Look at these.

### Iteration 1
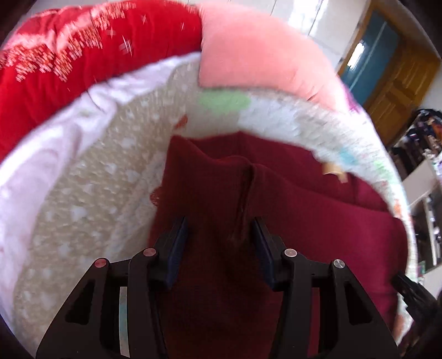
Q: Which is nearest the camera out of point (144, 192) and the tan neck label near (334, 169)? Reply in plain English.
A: Of the tan neck label near (334, 169) and point (144, 192), the one nearer the lens is point (144, 192).
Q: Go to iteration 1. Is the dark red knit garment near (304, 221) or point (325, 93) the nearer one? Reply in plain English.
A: Comparing the dark red knit garment near (304, 221) and point (325, 93), the smaller distance from the camera belongs to the dark red knit garment near (304, 221).

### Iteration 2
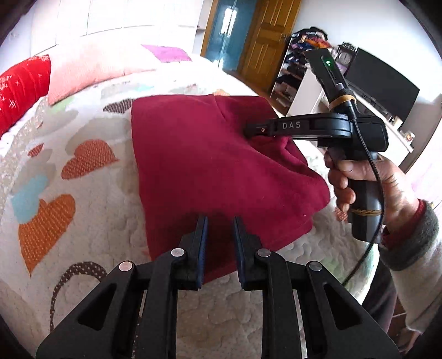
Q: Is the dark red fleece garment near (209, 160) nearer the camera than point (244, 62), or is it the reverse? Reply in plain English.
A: Depth-wise, of the dark red fleece garment near (209, 160) and point (244, 62), the nearer is the dark red fleece garment near (209, 160).
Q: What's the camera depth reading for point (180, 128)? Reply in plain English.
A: Point (180, 128) lies at roughly 0.177 metres from the camera.
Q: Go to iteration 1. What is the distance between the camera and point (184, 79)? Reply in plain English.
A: The distance from the camera to point (184, 79) is 0.272 metres.
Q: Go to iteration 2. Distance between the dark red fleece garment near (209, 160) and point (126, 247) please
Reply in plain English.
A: Going straight from the dark red fleece garment near (209, 160) to point (126, 247) covers 0.116 metres.
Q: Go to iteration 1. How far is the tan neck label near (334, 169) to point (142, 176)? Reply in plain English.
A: As the crow flies, the tan neck label near (334, 169) to point (142, 176) is 0.255 metres.
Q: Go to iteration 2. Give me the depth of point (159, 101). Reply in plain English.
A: The distance from the camera to point (159, 101) is 0.213 metres.
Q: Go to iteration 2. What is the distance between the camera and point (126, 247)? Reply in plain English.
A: The photo places point (126, 247) at a depth of 0.138 metres.
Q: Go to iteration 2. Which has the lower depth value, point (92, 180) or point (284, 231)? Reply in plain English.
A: When point (92, 180) and point (284, 231) are compared by distance to the camera, the closer is point (284, 231).
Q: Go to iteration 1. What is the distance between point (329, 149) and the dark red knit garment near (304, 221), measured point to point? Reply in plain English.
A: In the real scene, point (329, 149) and the dark red knit garment near (304, 221) are separated by 0.183 metres, point to point.
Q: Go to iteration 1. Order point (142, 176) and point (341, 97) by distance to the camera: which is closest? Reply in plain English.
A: Of point (142, 176) and point (341, 97), the camera is closer to point (142, 176).
